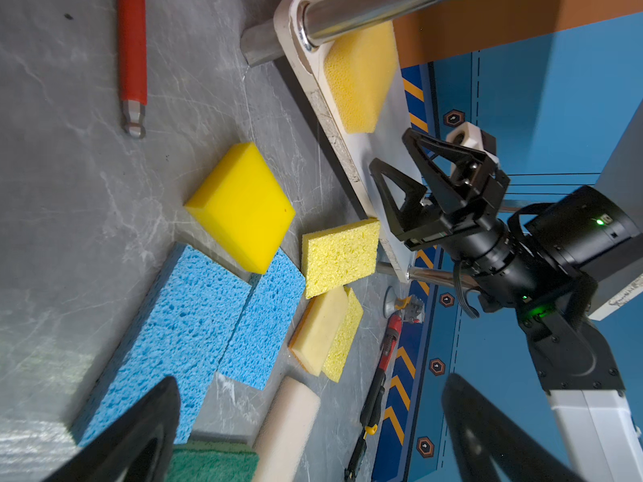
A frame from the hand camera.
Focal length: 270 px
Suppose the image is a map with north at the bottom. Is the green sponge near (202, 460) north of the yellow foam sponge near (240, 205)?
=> Yes.
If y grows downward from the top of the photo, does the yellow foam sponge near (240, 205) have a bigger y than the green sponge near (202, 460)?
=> No.
